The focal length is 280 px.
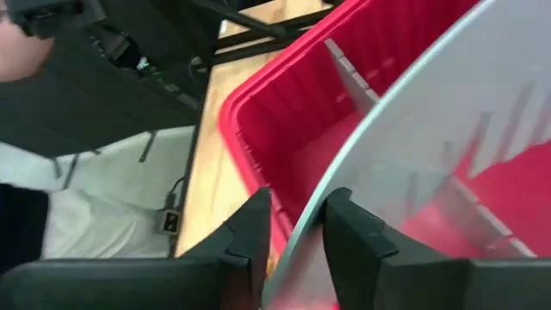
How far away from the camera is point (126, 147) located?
2.085m

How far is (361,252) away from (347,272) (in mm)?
13

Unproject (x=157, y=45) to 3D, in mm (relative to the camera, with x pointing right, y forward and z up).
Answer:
(-330, 797, 312)

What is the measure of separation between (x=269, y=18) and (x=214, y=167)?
1.424 feet

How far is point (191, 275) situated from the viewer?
0.113ft

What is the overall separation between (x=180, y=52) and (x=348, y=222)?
823mm

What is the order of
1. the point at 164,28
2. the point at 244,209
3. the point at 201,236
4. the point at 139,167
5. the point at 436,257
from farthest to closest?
the point at 139,167 → the point at 164,28 → the point at 201,236 → the point at 244,209 → the point at 436,257

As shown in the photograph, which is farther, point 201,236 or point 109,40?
point 109,40

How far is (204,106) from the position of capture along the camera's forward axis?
2.343 ft

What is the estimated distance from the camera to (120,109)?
174.8 centimetres

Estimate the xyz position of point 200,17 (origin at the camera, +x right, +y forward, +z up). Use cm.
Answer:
(-17.8, 68.5, 33.6)

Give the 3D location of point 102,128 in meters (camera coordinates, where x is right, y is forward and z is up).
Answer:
(-1.182, 1.931, 0.178)

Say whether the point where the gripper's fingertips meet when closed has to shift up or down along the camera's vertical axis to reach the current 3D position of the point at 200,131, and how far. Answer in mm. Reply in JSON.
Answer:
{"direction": "up", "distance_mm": 75}

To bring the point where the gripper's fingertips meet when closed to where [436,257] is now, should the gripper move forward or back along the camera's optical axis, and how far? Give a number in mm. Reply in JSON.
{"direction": "back", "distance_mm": 50}

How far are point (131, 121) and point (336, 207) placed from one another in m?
2.034

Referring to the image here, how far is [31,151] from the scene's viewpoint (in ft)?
7.147

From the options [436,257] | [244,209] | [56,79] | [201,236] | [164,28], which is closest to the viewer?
[436,257]

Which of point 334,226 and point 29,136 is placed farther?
point 29,136

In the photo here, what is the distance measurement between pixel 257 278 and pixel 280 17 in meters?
0.776

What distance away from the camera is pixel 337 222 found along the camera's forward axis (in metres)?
0.083

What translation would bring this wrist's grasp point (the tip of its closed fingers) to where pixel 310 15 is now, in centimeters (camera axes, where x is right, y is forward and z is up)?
(8.0, 55.6, 34.9)

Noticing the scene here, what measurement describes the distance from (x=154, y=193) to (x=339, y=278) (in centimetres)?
186.8

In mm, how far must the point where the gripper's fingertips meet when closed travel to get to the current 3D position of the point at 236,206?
465

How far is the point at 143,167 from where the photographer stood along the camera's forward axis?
6.325 ft

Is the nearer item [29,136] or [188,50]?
[188,50]

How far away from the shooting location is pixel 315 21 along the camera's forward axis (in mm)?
651

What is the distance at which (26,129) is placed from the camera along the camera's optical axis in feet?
6.211
